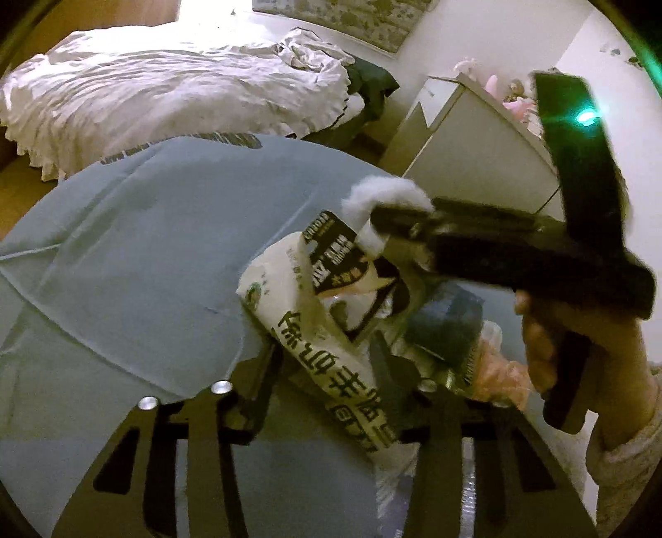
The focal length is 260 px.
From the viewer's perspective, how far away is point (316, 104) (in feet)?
2.007

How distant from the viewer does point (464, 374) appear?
0.140 metres

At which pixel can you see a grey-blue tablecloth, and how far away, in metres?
[145,257], 0.115 metres

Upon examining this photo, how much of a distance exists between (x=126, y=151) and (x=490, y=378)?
335 millimetres

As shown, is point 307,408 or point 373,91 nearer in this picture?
point 307,408

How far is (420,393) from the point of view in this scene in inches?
2.93

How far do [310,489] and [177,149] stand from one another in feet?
0.806

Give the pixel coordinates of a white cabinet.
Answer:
(476, 153)

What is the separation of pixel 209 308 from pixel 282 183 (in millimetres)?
119

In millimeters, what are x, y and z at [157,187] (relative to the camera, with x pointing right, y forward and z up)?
(-116, 139, 61)

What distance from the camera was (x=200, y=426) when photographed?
0.058m

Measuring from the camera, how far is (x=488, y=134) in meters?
0.453

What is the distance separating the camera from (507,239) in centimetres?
8.1

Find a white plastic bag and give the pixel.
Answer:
(306, 315)

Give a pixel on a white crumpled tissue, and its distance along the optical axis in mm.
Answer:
(389, 195), 158 mm

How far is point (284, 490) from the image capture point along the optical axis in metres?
0.085

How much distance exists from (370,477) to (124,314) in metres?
0.151

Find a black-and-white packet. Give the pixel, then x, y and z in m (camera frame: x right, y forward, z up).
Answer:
(344, 257), at (0.010, 0.146, 0.011)

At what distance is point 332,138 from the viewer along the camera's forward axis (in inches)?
30.79

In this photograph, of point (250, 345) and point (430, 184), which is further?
point (430, 184)

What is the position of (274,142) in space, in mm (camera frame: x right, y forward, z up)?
(-51, 220, 130)
